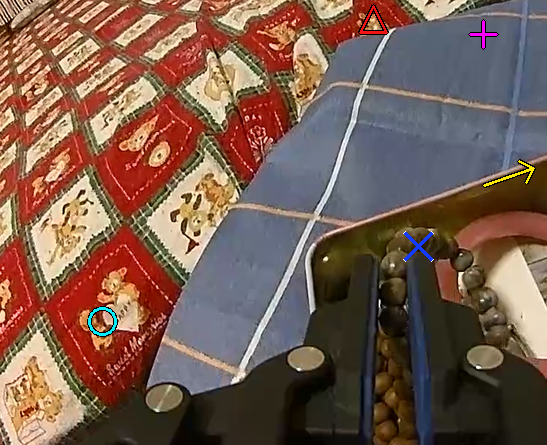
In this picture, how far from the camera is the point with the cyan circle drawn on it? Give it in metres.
approximately 0.286 m
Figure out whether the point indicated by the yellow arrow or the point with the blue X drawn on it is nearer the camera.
the point with the blue X drawn on it
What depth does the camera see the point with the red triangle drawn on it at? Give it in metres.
approximately 0.356 m
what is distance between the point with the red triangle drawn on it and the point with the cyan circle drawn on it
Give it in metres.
approximately 0.315 m
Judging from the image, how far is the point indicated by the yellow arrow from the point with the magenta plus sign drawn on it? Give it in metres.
approximately 0.151 m
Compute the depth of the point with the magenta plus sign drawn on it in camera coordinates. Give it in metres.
approximately 0.261 m
